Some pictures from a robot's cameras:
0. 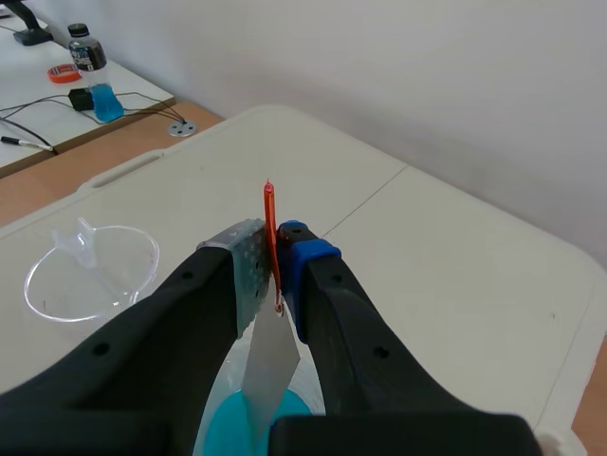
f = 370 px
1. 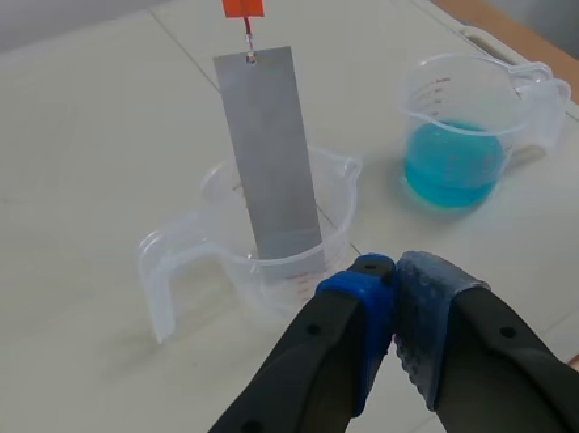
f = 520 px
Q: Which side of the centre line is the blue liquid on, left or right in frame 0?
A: left
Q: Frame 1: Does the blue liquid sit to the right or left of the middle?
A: right
